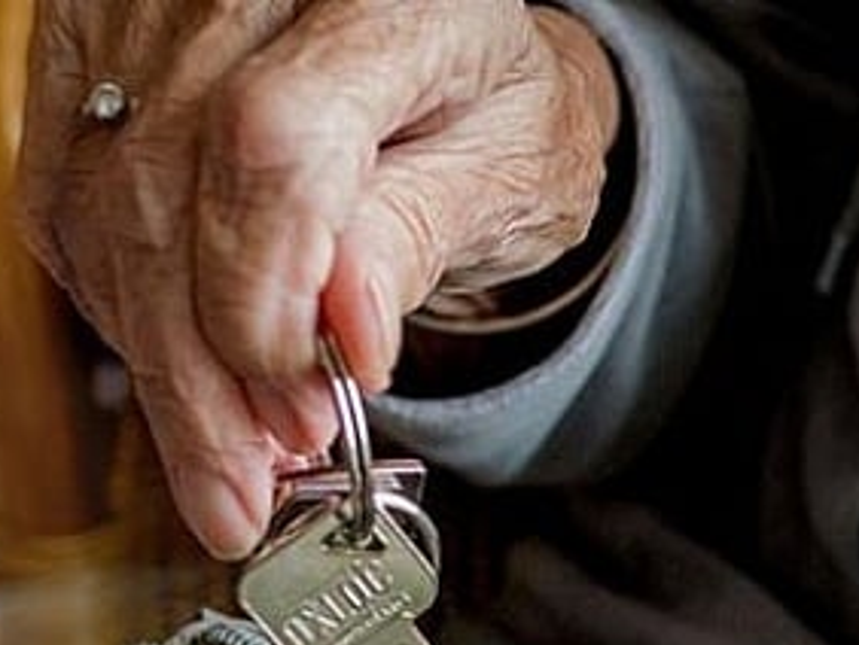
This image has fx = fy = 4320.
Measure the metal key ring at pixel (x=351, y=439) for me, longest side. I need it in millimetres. Somewhere around 33 mm.
